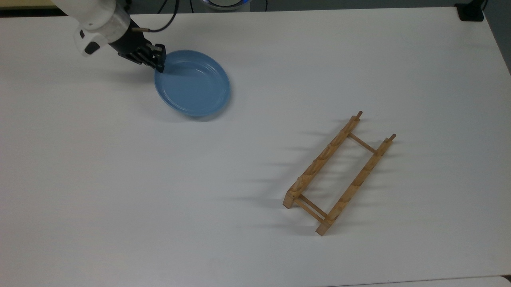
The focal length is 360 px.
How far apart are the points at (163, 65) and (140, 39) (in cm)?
12.2
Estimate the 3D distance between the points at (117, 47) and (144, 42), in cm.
6.0
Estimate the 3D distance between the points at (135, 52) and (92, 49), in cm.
11.3
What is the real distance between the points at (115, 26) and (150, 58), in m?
0.143
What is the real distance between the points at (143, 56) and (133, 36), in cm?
6.9
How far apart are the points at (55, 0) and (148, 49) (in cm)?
21.4
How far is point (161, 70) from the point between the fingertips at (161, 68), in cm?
1.9
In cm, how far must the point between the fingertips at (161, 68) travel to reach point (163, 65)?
2.4
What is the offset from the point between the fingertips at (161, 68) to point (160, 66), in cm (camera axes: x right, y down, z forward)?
0.3, 0.1, -2.8
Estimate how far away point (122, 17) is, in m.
0.723
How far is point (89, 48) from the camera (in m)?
0.737
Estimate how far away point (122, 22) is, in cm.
72.6
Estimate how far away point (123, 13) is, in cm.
72.7
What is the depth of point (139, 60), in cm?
86.4
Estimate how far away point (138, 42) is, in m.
0.786
